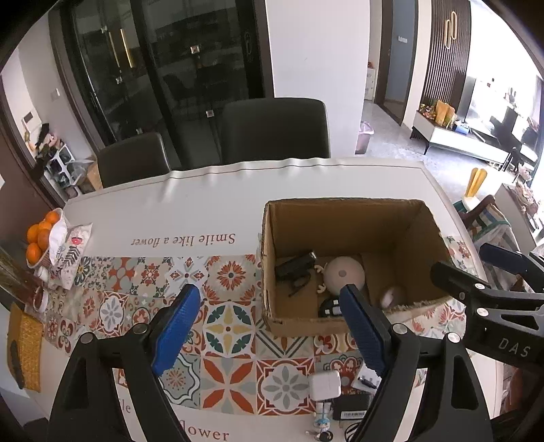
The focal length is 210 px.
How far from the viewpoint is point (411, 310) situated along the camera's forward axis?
0.566 feet

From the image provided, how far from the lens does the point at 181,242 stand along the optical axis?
16.72 inches

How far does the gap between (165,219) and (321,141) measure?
1.818 ft

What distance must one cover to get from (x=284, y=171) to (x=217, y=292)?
0.349 meters

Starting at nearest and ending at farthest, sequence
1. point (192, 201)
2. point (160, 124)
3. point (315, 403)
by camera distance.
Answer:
1. point (315, 403)
2. point (192, 201)
3. point (160, 124)

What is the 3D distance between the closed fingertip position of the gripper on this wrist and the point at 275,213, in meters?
0.155

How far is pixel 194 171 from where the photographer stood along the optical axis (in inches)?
22.40

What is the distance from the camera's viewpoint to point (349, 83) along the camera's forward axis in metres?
1.007

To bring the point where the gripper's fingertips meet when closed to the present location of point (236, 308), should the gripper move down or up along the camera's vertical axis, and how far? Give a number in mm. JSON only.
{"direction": "down", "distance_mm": 97}

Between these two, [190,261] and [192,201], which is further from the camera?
[192,201]

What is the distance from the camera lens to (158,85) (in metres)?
1.023

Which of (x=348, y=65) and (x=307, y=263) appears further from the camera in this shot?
(x=348, y=65)

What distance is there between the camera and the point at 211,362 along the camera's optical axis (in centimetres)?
28.0

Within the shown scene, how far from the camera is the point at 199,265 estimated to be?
391 millimetres

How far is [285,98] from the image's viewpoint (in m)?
0.617

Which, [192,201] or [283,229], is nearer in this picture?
[283,229]

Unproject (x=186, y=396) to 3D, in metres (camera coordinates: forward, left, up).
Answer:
(0.243, 0.136, -0.271)

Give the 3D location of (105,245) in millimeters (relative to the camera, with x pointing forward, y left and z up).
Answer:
(440, 445, -40)

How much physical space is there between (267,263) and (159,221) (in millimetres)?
372

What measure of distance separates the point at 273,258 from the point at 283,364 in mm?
169

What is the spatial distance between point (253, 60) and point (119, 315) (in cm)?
137.0

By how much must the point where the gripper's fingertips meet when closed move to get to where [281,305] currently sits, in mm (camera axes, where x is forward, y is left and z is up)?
(191, -18, -84)

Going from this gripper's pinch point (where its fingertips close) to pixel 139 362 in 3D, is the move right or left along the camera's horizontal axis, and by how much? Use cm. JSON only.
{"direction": "left", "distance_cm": 4.7}

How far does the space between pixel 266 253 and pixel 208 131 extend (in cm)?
147.7

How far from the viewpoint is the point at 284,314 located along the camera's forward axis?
31.4cm

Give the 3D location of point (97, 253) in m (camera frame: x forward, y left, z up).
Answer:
(0.426, 0.470, -0.062)

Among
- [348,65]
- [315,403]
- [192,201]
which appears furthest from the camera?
[348,65]
